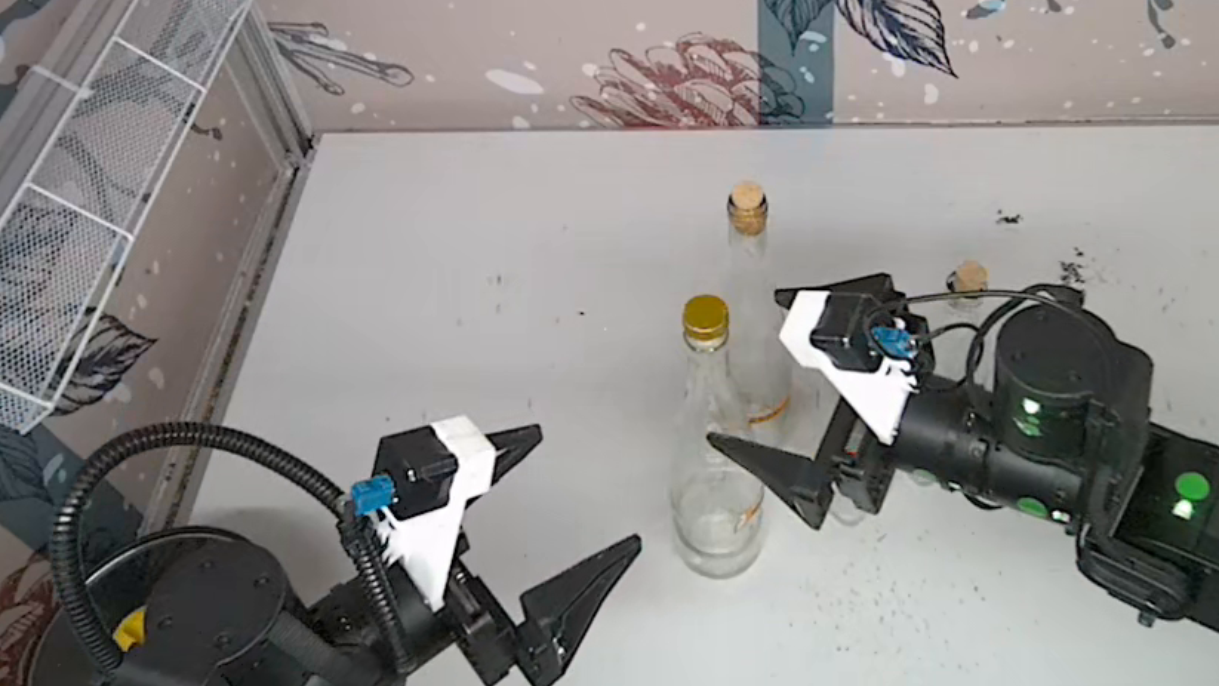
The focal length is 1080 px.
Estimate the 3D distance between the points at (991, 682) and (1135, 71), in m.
0.692
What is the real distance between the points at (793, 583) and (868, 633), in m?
0.073
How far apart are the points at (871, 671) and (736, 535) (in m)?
0.150
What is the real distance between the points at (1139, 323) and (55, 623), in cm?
95.0
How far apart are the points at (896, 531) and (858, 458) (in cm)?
39.2
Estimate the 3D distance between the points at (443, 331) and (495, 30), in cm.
33.6
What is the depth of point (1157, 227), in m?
1.153
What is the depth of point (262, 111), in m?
1.208
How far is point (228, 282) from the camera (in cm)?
116.0
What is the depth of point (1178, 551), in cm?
50.3
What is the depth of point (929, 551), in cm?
91.5
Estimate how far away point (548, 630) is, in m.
0.527
